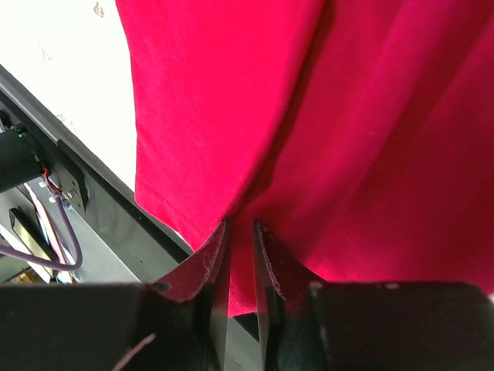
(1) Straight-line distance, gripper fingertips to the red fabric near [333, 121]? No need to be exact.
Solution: I'd put it at 3 in.
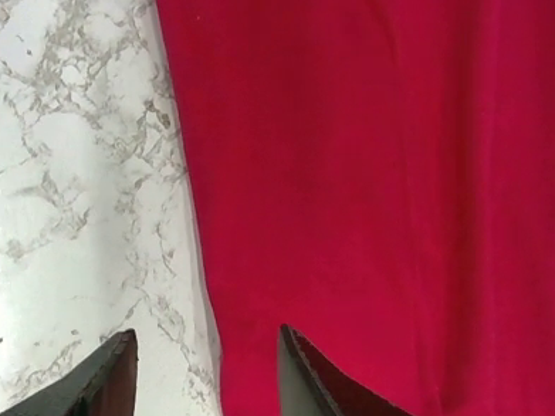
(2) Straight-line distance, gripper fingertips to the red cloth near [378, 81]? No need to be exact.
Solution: I'd put it at 6 in.
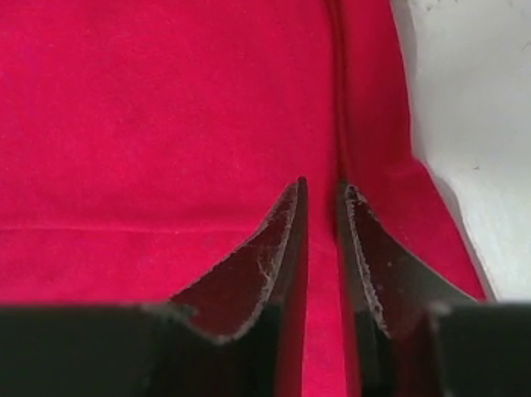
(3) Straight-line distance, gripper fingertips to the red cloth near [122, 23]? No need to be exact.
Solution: I'd put it at 3 in.
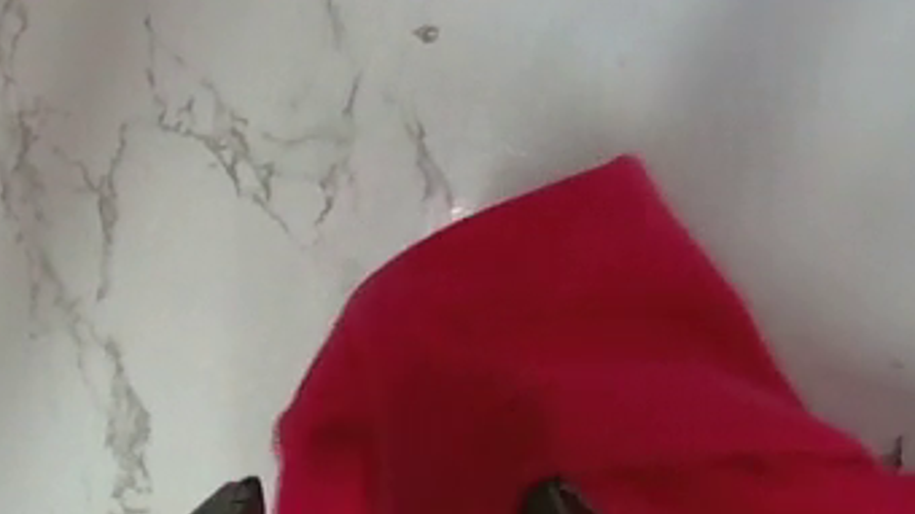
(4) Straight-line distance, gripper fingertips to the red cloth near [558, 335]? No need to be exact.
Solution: I'd put it at 2 in.
